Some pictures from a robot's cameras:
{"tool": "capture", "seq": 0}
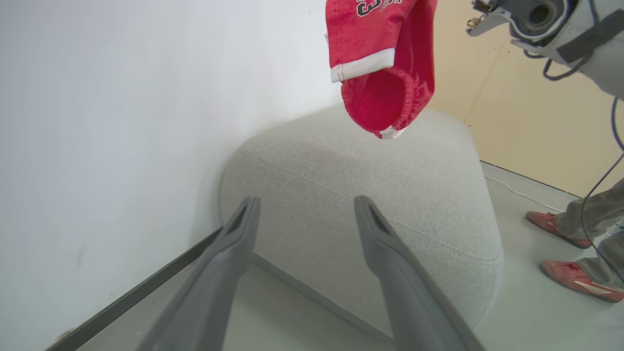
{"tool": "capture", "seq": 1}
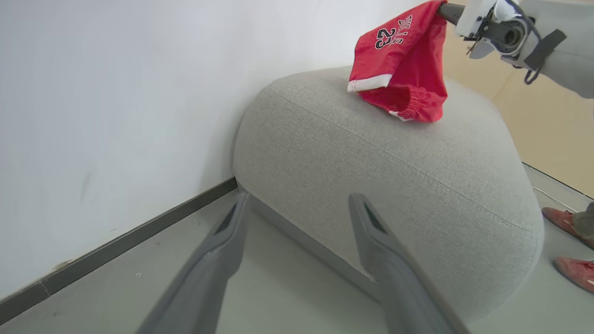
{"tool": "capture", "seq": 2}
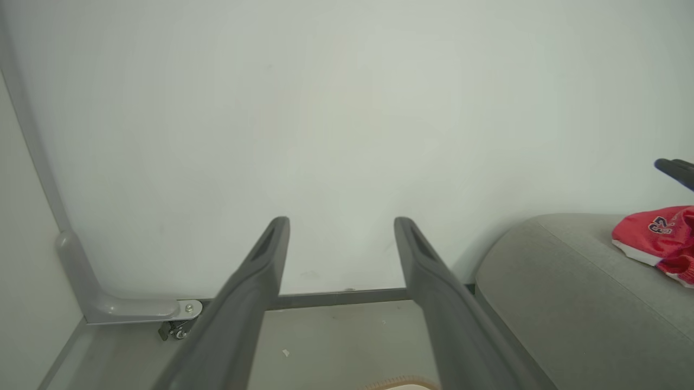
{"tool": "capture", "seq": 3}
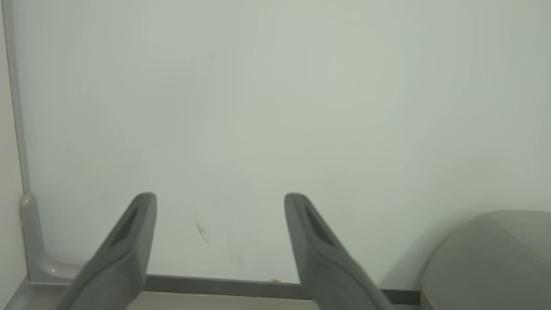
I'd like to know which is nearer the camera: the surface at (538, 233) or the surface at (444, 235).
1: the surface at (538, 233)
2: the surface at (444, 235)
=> 1
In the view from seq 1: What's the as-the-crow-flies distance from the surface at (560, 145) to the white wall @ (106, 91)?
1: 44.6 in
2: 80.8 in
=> 2
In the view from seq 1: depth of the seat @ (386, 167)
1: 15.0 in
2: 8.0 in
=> 1
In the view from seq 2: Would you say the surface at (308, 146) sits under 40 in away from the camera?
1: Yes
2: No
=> 1
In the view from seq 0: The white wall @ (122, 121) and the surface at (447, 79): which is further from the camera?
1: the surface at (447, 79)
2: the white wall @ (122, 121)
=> 1
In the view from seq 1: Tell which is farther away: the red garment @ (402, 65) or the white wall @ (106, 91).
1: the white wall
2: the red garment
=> 2
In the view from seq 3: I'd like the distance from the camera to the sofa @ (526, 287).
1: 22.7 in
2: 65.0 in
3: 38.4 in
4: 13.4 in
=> 1
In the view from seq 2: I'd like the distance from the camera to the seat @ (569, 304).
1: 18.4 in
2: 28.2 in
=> 1
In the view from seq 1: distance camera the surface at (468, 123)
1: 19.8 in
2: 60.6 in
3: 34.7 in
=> 1
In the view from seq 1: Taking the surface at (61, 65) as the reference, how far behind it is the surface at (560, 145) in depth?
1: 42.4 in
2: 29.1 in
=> 1
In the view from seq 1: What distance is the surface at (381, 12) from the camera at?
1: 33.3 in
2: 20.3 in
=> 1
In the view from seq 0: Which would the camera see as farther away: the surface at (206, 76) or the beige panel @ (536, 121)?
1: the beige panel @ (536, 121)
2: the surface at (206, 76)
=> 1
